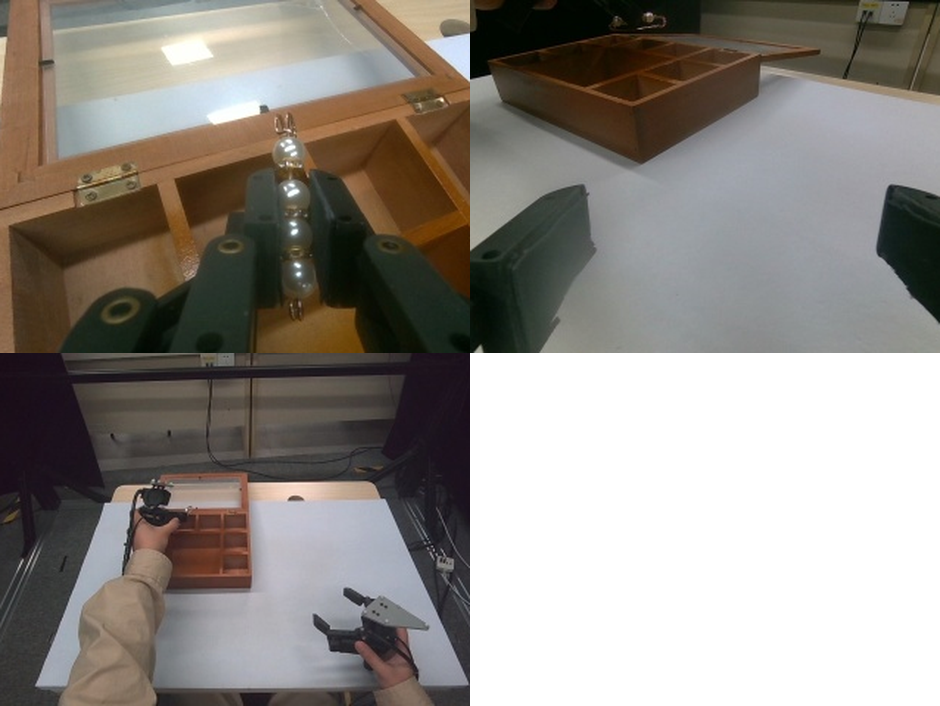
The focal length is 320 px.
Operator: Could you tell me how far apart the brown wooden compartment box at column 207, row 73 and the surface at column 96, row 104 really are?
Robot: About 8.7 cm
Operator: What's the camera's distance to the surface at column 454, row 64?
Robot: About 26.1 cm
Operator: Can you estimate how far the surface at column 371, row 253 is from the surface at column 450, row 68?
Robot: About 19.0 cm
